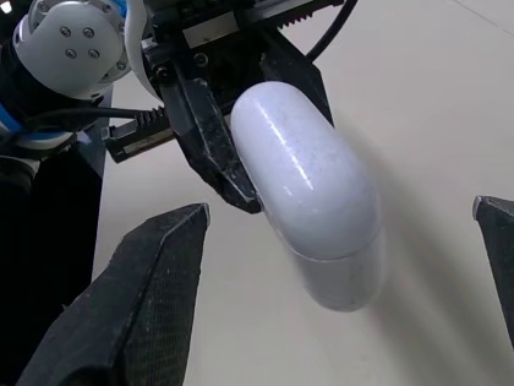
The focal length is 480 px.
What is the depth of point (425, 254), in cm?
27.2
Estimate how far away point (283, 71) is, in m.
0.171
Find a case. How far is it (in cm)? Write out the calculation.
Position in the image: (310, 193)
Edge pixels: (268, 219), (363, 166)
Span in the image = √((363 - 268)² + (219 - 166)²) = 109 px
Actual span ≈ 2.2 cm
Depth = focal length · actual span / span in the image = 480 · 2.2 / 109 = 9.7 cm
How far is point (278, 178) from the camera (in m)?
0.094
